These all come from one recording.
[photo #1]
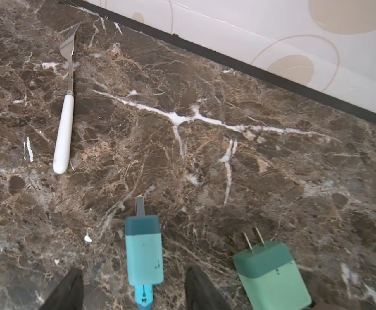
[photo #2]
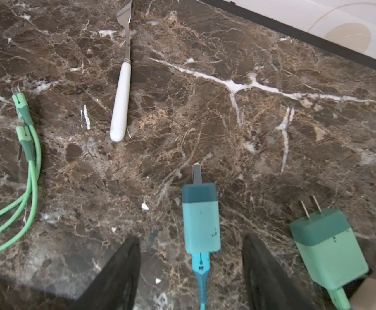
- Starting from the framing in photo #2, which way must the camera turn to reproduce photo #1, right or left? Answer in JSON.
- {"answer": "right"}
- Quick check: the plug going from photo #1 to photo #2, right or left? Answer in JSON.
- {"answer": "right"}
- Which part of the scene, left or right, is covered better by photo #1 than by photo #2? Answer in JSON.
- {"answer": "right"}
